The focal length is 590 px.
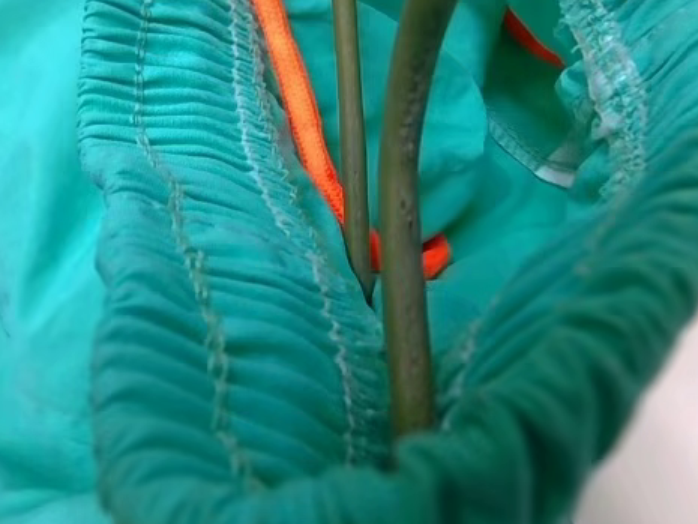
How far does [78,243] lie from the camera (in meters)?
0.095

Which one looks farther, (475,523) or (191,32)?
(191,32)

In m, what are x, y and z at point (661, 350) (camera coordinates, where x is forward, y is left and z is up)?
(0.095, -0.048, -0.014)

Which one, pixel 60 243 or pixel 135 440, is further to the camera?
pixel 60 243

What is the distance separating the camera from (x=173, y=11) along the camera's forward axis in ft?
0.328

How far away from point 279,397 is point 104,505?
2.6cm

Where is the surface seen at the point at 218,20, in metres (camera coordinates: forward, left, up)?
(0.103, 0.024, 0.044)

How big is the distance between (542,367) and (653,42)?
49 millimetres

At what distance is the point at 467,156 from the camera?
0.359ft

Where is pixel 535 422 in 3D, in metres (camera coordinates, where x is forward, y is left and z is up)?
(0.080, -0.024, -0.021)

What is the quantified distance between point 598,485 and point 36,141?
0.539 feet

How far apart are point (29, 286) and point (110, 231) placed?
0.031 metres

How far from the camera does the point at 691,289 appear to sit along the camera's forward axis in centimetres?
9.7

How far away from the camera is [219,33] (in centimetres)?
10.2

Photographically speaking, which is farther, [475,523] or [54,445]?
[54,445]

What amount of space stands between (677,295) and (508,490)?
0.044 meters

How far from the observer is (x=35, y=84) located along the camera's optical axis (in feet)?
0.335

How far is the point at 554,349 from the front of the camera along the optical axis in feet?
0.283

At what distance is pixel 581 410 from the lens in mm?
83

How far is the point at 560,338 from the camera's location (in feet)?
0.286
